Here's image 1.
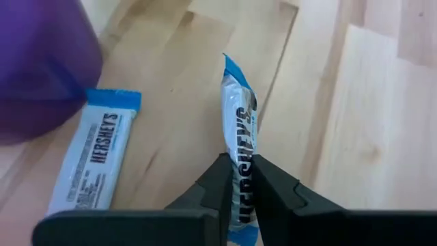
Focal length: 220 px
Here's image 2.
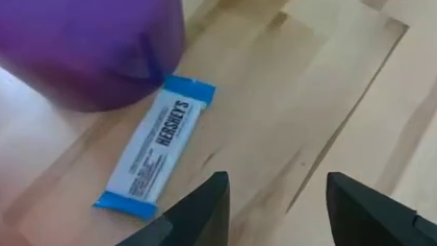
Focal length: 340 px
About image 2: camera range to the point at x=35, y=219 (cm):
19.7
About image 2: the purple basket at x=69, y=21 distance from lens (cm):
14.4
